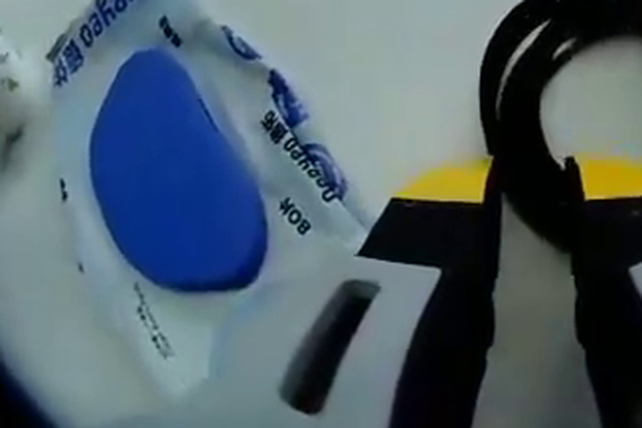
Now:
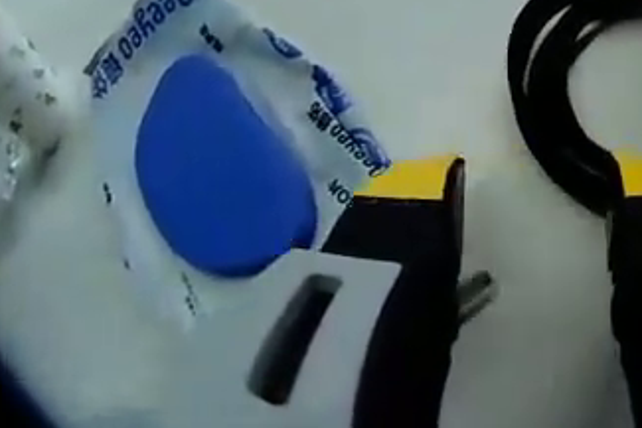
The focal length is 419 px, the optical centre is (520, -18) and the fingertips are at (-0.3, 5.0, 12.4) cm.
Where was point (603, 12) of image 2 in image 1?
[586, 28]
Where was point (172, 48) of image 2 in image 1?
[132, 39]
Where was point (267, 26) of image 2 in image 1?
[226, 24]
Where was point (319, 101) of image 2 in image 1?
[274, 110]
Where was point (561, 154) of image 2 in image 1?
[530, 186]
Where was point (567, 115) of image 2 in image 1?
[538, 140]
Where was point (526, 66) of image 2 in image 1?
[500, 83]
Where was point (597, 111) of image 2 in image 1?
[570, 134]
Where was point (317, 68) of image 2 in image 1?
[274, 72]
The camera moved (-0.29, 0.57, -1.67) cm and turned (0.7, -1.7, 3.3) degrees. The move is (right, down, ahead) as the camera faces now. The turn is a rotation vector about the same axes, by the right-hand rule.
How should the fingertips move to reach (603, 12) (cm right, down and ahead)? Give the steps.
Same point in image 1: (586, 28)
Lens distortion: small
With the camera's turn undone = (586, 28) rotated by (-0.7, 1.7, -3.3) degrees = (602, 29)
Parallax in y = 29 - 12 = 17 px
Pixels from centre = 29 - (-18) = 47 px
Depth = (focal length * move down - pixels from centre * move ahead) / parallax = (419 * 0.57 - 47 * (-1.67)) / 17 = (238.83 - (-78.49)) / 17 = 317.32 / 17 = 18.7 cm
Right of the camera = (x - centre x) * depth / focal length = (603 - 520) * 18.7 / 419 = 3.7 cm
Down from the camera = (y - centre y) * depth / focal length = (12 - (-18)) * 18.7 / 419 = 1.3 cm
Offset = (right, down, depth) - fingertips = (3.7, 1.3, 18.7) - (-0.3, 5.0, 12.4) = (4.0, -3.7, 6.3) cm
Is that point where the fingertips would close? no
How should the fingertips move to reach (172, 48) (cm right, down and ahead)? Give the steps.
Same point in image 1: (132, 39)
Lens distortion: too large to triangulate
Estimated depth: about 15.4 cm
Right of the camera: about -17.5 cm
Down from the camera: about 3.3 cm
Offset = (right, down, depth) - fingertips = (-17.5, 3.3, 15.4) - (-0.3, 5.0, 12.4) = (-17.2, -1.7, 3.0) cm
Is that point where the fingertips would close? no
